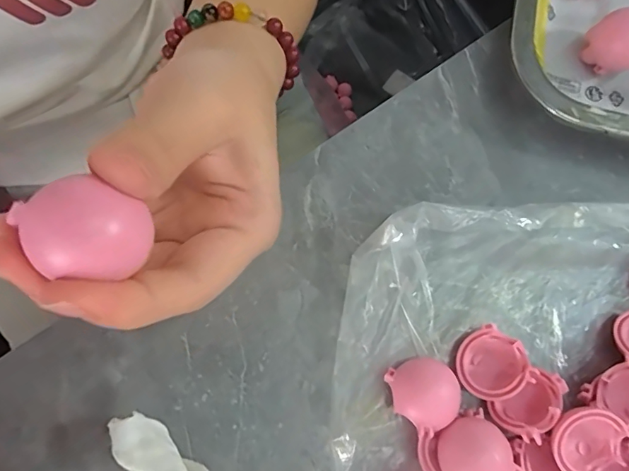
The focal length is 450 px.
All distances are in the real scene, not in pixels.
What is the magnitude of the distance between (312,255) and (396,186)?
54mm

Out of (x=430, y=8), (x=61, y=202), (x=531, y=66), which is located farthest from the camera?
(x=430, y=8)

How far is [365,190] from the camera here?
218mm

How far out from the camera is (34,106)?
300 mm

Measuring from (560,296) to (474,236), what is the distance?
0.05 meters

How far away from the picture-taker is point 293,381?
195 millimetres

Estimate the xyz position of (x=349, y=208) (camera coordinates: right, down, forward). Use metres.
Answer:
(0.018, -0.013, 0.216)

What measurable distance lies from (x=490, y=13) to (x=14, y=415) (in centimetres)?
88.9

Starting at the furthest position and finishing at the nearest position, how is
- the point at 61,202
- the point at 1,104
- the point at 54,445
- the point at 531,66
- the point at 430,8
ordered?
the point at 430,8
the point at 1,104
the point at 531,66
the point at 54,445
the point at 61,202

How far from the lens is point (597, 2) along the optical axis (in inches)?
9.55

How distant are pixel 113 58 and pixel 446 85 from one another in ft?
0.68

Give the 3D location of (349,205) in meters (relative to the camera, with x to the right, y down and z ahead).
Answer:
(0.018, -0.014, 0.216)

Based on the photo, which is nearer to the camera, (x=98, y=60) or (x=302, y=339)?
(x=302, y=339)

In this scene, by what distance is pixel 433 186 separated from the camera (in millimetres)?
217

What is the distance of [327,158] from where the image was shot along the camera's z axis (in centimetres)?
22.1

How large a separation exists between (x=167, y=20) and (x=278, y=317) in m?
0.23

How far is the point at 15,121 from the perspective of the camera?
0.31 meters

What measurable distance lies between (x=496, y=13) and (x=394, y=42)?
211 millimetres

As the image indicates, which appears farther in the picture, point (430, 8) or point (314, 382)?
point (430, 8)

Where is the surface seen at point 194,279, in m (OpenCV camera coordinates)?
(-0.035, 0.013, 0.137)

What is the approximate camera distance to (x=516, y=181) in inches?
8.57

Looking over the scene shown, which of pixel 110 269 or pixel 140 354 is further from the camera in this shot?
pixel 140 354

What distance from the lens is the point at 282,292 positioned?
0.20 meters
